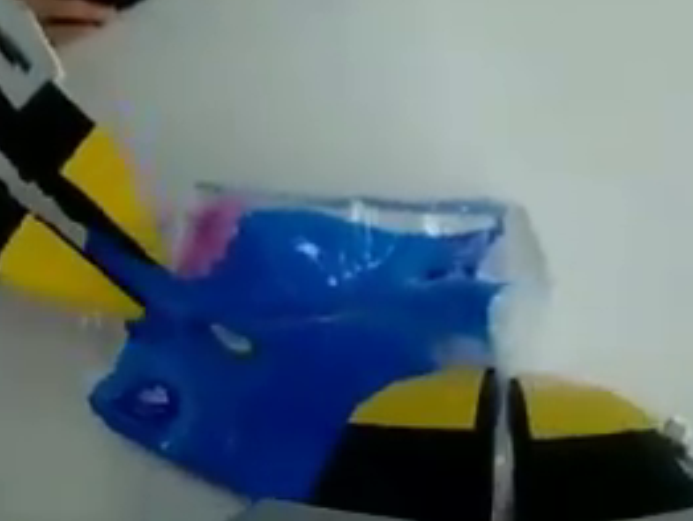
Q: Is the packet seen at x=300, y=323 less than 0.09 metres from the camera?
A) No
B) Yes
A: A)
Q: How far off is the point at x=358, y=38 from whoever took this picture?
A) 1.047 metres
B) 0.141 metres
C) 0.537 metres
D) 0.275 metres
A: D)
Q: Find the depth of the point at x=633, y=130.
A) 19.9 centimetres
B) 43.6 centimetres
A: A)
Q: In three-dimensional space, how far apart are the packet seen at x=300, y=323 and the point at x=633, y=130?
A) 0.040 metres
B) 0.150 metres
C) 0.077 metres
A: B)
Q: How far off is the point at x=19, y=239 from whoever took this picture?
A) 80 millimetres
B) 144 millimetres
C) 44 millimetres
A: B)
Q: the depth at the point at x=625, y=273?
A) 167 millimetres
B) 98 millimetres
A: A)
